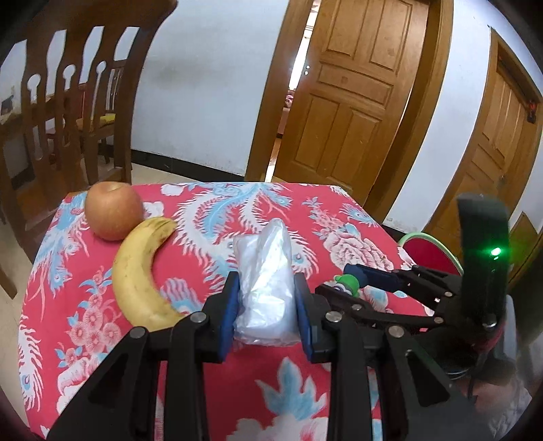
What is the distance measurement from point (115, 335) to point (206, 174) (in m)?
1.371

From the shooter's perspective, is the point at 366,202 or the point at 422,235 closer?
the point at 422,235

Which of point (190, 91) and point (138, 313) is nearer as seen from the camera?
point (138, 313)

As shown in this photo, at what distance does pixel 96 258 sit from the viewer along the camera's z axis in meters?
0.170

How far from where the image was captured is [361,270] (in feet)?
0.611

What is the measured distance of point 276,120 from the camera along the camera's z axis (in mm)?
1189

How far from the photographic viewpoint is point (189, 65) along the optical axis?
96.0 centimetres

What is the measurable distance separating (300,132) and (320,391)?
1595 mm

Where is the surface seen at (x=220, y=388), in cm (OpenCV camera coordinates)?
(-3.7, 12.4, 11.8)

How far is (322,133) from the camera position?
1.394 metres

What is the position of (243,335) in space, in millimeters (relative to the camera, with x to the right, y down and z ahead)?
(-12, 53, 90)

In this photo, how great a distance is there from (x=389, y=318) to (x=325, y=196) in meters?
0.331

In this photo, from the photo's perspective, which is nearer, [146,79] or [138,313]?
[138,313]

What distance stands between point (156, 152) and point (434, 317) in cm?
170.5

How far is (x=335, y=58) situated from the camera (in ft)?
3.481

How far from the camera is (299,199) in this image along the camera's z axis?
14.78 inches

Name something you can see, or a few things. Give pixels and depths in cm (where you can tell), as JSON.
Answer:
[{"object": "crumpled clear plastic bag", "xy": [266, 278]}, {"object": "toy", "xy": [346, 283], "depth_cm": 17.2}, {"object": "banana", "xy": [139, 271], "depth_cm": 14.7}, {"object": "red flowered tablecloth", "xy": [240, 387], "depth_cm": 12.3}, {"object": "apple", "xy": [114, 210], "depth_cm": 16.9}]

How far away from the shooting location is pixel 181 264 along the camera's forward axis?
0.666 ft
